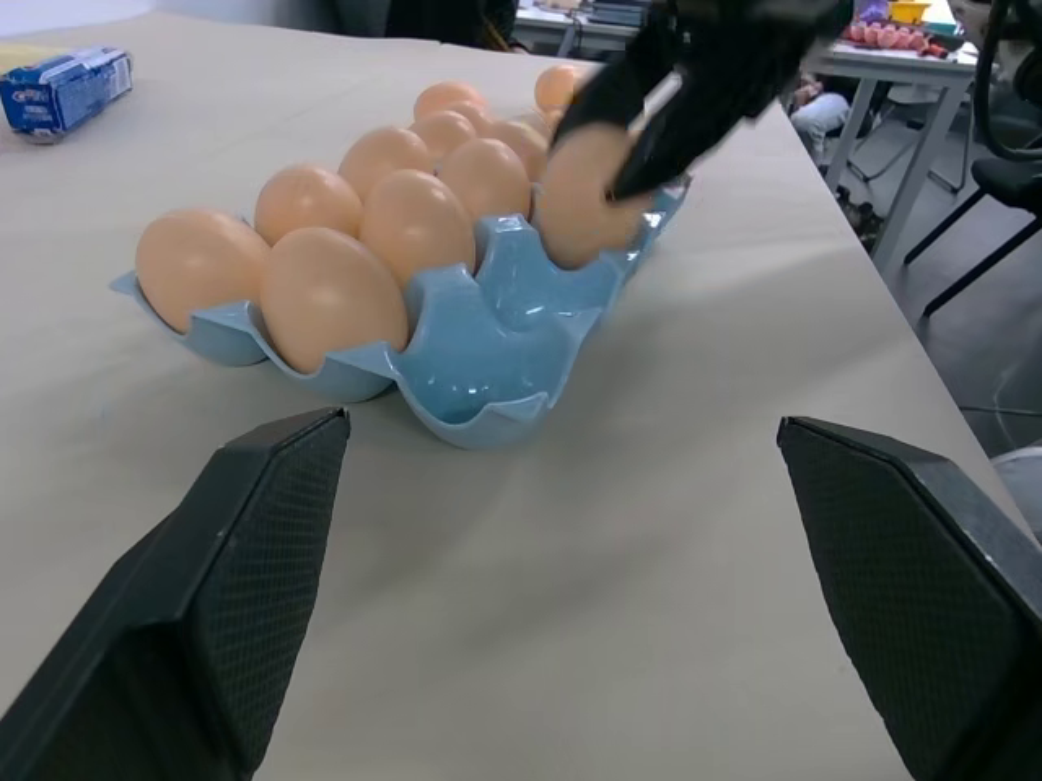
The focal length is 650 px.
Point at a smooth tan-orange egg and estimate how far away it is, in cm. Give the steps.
Location: (331, 300)
Endpoints: (264, 312), (393, 279)
Apparent span = √((393 − 264)² + (312 − 279)²) = 133 px
Real span ≈ 3.6 cm
Distance = focal length × real span ÷ apparent span = 650 × 3.6 ÷ 133 = 17.6 cm
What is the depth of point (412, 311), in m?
0.188
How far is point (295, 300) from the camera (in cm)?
16.9
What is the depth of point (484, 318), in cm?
18.8
